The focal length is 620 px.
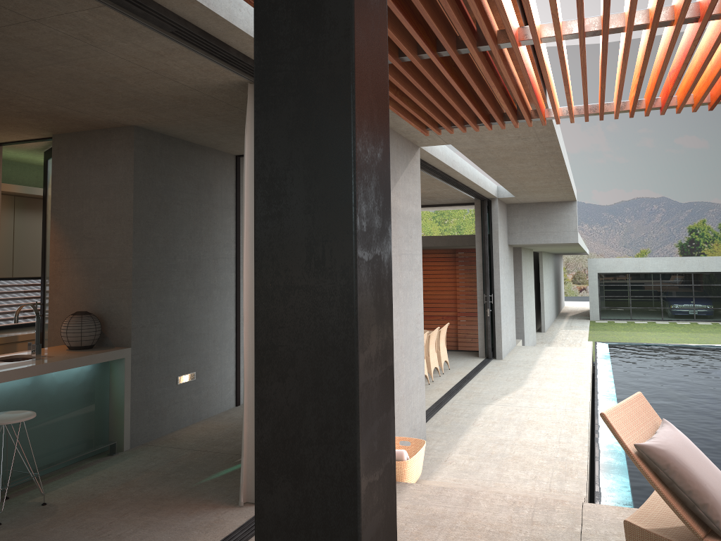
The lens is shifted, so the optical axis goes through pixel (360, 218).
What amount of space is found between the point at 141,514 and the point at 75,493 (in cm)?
74

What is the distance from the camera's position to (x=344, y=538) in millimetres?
636

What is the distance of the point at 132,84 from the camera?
453cm

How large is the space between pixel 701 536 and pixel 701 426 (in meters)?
4.96

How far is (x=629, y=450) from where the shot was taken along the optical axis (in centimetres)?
324

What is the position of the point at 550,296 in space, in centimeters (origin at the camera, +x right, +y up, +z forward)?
(812, -332, 2654)

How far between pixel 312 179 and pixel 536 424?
7562 mm

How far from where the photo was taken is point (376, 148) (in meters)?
0.72

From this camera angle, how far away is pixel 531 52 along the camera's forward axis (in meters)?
3.96

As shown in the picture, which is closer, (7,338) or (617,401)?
(7,338)

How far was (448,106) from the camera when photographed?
4.79 meters

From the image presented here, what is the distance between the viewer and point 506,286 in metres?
13.5

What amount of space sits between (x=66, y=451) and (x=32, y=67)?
3.10m

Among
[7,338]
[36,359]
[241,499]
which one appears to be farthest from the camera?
[7,338]

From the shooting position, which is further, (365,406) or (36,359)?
(36,359)

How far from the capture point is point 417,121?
17.0 ft

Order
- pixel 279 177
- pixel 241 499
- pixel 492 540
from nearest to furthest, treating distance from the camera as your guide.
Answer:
pixel 279 177 → pixel 492 540 → pixel 241 499

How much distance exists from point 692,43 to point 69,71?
12.6ft

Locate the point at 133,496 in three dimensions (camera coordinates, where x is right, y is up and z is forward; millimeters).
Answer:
(-1618, -1980, 4433)

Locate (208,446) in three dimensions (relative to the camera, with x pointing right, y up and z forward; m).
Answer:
(-1.37, -2.07, 5.62)

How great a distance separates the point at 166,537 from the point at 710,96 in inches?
190

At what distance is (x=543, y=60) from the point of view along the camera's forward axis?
11.5ft

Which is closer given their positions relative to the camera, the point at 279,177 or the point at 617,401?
the point at 279,177
